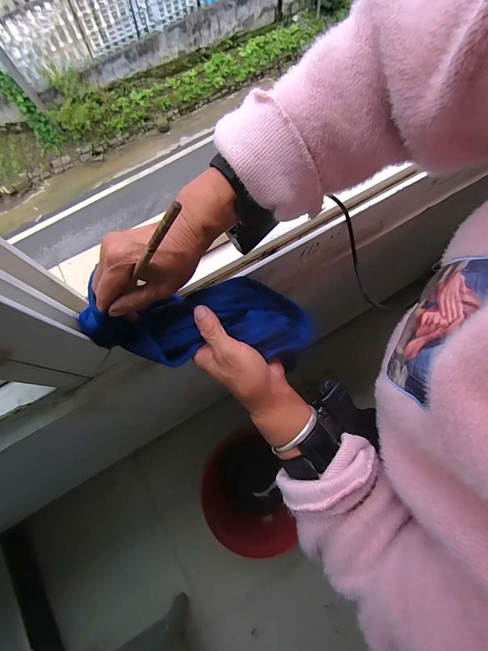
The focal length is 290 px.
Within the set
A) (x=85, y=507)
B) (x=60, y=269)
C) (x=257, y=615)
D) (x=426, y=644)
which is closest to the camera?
(x=426, y=644)

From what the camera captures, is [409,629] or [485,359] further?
[409,629]

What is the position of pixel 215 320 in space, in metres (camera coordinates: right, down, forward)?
(-0.027, -0.005, 0.281)

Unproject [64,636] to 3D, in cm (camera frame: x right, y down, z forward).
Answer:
(-57.9, 100.0, 94.8)

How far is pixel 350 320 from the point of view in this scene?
1132 mm

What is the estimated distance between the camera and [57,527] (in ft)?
3.741

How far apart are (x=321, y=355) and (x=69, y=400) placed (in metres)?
0.938

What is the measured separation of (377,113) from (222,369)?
23.3 centimetres

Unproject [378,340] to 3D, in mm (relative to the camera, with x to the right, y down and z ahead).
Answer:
(518, 59, 1130)

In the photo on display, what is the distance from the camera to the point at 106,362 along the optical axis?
1.226 feet

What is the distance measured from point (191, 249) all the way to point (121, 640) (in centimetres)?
123.8

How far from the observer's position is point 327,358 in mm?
1148

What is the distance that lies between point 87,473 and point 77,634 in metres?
0.506

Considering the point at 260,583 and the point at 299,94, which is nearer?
the point at 299,94

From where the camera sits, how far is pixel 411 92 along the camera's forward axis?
186 mm

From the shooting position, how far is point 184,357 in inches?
11.87

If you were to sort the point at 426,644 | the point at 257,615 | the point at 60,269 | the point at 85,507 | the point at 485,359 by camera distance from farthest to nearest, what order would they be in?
the point at 85,507, the point at 257,615, the point at 60,269, the point at 426,644, the point at 485,359

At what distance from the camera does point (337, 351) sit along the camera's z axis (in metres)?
1.149

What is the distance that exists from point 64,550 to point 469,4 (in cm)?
159.4

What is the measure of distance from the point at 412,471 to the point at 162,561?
1.118 m

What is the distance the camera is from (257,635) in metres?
0.942

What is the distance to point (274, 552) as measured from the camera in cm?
73.5

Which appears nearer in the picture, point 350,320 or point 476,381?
point 476,381
